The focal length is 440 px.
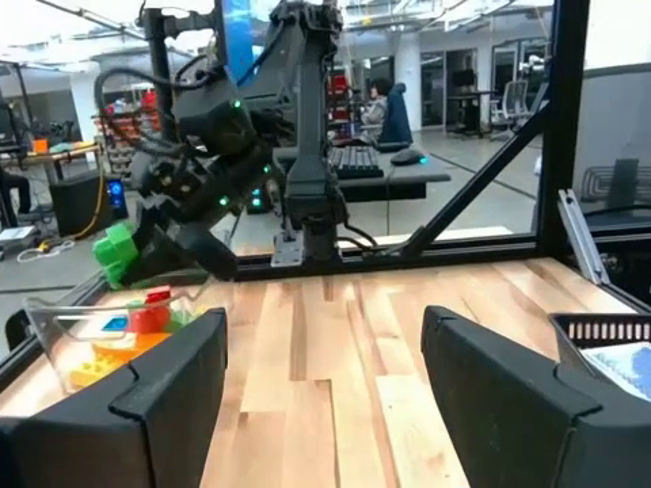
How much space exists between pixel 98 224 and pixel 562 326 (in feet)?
15.15

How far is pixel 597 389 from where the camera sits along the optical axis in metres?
0.07

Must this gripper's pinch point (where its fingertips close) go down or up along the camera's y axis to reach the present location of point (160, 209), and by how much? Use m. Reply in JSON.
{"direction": "up", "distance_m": 0.054}

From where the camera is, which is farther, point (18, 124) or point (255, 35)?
point (18, 124)

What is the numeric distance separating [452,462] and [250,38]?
99.1 cm

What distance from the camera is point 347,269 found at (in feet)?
2.34

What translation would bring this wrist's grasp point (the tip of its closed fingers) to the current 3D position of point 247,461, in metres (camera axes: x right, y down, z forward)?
(-0.063, 0.154, 0.234)

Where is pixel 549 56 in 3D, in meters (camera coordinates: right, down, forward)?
(0.310, -0.261, 0.637)

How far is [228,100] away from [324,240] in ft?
1.12

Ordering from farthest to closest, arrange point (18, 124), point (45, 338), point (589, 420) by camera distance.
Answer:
point (18, 124)
point (45, 338)
point (589, 420)

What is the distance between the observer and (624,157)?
1.93m

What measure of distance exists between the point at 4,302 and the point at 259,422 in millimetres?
3220

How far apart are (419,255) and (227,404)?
409mm

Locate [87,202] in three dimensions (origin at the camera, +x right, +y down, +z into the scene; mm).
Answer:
(-2334, -406, 4107)

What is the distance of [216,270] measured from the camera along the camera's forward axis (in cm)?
41.2

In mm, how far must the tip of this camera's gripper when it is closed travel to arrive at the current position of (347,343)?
411

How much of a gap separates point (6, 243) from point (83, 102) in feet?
6.16

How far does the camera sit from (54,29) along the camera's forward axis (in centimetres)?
431.7

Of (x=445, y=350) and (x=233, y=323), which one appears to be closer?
(x=445, y=350)

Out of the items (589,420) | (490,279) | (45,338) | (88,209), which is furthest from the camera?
(88,209)

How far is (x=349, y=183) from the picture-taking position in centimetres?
112.2

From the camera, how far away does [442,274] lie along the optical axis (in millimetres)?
686

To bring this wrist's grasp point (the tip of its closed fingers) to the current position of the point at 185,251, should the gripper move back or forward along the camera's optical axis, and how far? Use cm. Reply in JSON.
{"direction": "forward", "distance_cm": 28.1}

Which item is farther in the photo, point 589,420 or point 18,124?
point 18,124

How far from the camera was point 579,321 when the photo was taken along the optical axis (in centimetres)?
43.1

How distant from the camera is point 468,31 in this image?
4.83 m

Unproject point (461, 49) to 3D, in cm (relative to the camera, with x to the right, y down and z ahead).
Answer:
(146.0, -210.4, 488.4)
